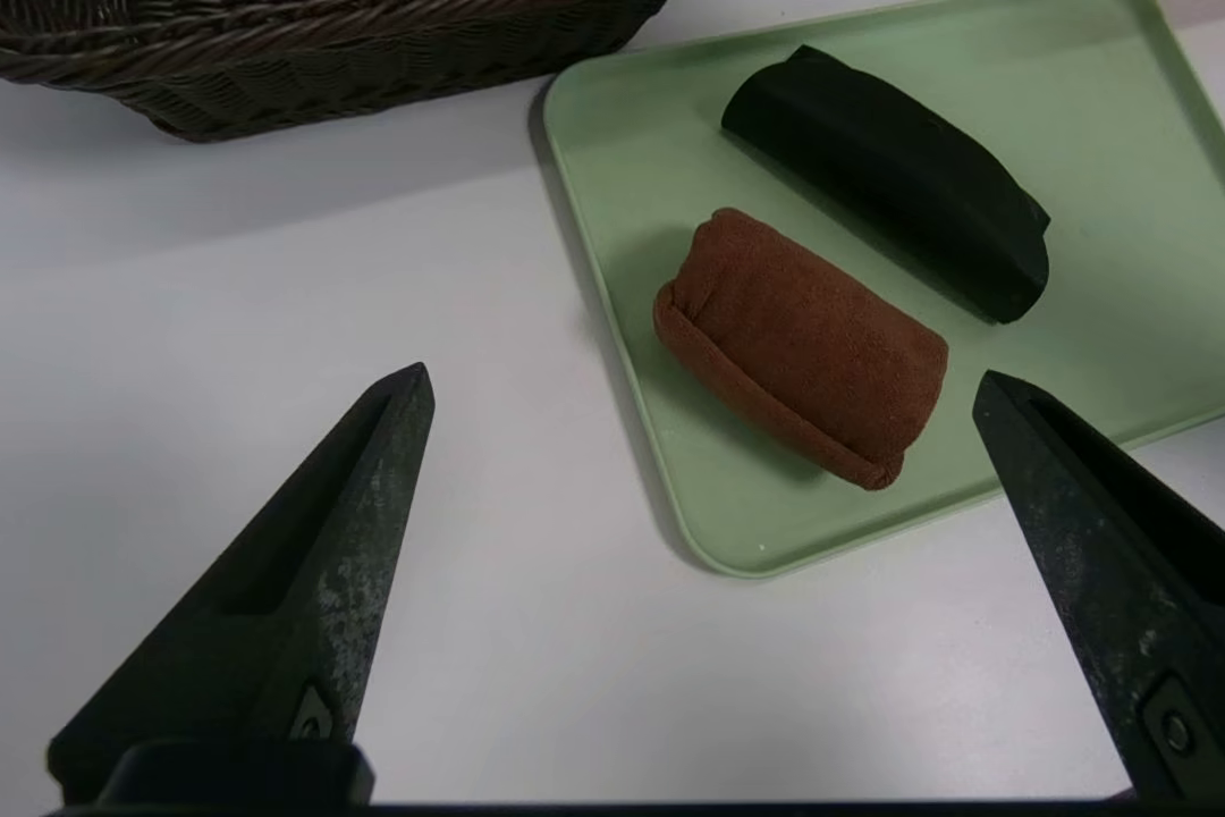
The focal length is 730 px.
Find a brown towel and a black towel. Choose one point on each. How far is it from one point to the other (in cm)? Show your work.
Brown towel: pixel (803, 346), depth ≈ 28.5 cm
Black towel: pixel (890, 192), depth ≈ 34.3 cm
Difference across the image ≈ 9.5 cm
Depth difference = 34.3 - 28.5 = 5.8 cm
Total distance = sqrt(difference across the image^2 + depth difference^2) = sqrt(9.5^2 + 5.8^2) = 11.1 cm
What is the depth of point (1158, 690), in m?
0.080
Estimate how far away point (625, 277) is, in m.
0.348
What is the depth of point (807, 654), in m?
0.317
